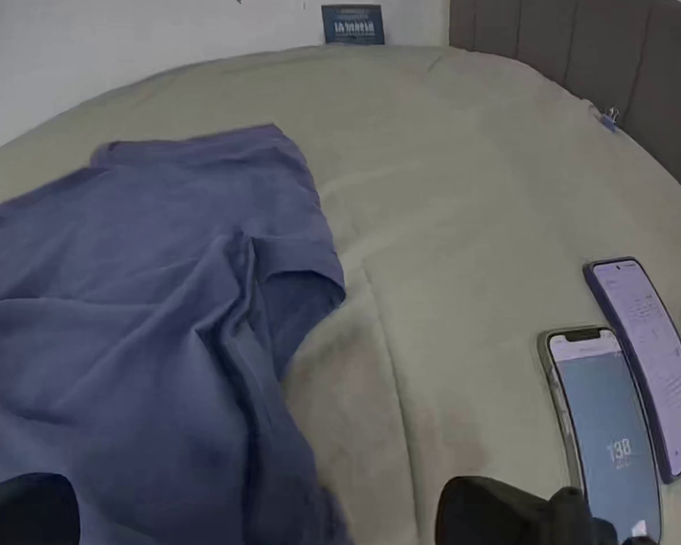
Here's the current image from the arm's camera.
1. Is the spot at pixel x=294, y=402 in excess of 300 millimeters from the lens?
No
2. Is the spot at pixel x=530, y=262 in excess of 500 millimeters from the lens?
No
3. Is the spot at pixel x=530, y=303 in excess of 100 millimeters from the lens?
Yes
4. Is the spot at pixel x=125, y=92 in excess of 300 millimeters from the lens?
Yes
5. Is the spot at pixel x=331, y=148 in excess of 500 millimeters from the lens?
No
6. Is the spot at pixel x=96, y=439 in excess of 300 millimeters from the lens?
No
